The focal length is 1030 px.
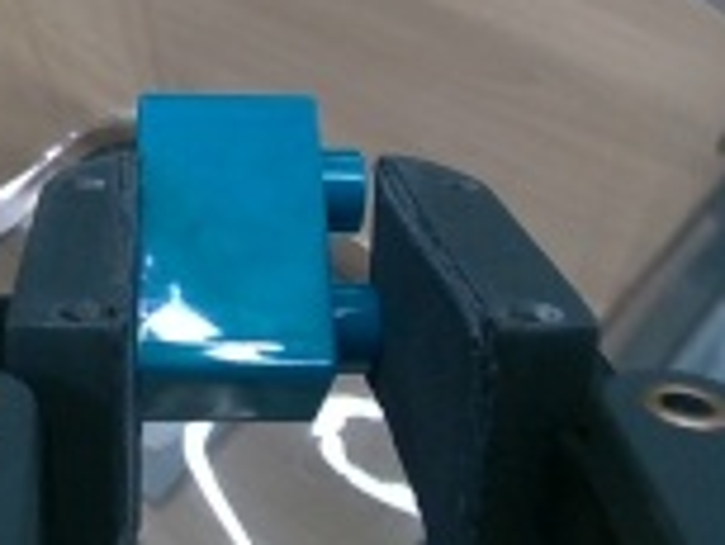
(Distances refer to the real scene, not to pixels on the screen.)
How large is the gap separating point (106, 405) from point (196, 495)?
213 mm

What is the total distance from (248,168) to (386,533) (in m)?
0.184

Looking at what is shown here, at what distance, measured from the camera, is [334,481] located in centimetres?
28.0

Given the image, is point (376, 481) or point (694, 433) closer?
point (694, 433)

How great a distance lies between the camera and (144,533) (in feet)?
0.891

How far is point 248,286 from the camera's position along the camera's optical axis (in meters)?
0.096

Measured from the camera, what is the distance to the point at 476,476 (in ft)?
0.257

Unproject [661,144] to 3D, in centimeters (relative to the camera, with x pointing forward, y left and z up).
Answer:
(23.0, -6.1, 2.7)

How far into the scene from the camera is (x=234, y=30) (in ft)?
0.996

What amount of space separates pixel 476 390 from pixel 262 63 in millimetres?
245

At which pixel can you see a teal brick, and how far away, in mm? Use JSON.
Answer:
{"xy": [229, 253], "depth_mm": 98}

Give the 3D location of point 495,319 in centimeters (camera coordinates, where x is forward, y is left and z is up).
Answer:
(7.5, -0.9, -0.3)

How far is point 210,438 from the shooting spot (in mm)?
288

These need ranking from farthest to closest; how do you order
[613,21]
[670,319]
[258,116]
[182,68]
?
[182,68] → [613,21] → [670,319] → [258,116]

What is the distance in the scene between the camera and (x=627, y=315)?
0.161m

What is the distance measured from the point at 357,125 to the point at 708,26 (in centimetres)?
12.1

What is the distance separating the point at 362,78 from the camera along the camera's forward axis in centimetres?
28.4

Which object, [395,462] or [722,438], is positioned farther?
[395,462]
